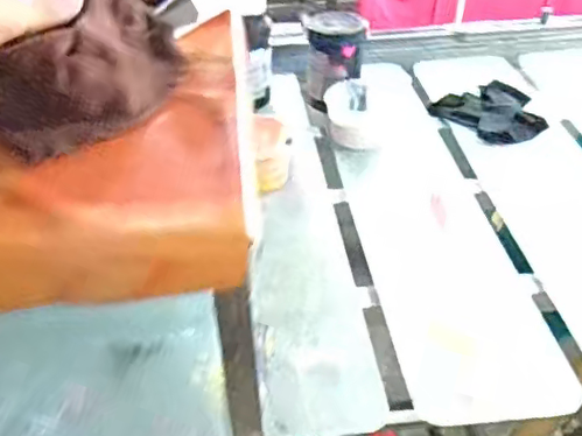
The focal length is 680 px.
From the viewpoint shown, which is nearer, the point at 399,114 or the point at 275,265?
the point at 275,265

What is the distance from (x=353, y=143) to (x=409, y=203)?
0.176m

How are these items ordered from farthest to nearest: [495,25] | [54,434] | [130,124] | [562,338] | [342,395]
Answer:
[495,25] → [562,338] → [342,395] → [54,434] → [130,124]

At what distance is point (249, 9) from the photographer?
1238 millimetres

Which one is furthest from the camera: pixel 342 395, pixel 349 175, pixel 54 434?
pixel 349 175

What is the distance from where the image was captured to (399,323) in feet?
2.970

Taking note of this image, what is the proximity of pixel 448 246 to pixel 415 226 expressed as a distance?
0.211 ft

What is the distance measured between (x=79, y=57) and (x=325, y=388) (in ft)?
1.613

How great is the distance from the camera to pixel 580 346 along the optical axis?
2.844 feet

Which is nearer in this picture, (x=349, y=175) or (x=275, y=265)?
(x=275, y=265)

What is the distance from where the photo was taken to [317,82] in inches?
50.96

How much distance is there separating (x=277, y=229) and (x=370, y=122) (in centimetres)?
33.9

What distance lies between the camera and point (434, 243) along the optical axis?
1.048 m

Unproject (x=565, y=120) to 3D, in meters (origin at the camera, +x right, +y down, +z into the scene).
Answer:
(0.506, -0.180, 1.282)

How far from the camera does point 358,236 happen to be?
3.450 ft

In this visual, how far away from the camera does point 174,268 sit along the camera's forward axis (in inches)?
15.33

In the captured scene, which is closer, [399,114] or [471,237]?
[471,237]

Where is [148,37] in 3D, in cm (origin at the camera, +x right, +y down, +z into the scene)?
(-12.0, -15.2, 56.9)

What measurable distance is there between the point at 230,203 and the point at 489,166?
85.1 cm

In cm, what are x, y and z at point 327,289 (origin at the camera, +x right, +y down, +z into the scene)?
(5.0, 10.0, 94.9)

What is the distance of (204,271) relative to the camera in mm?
395

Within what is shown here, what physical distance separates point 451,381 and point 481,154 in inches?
20.18

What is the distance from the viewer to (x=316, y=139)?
1.274 m
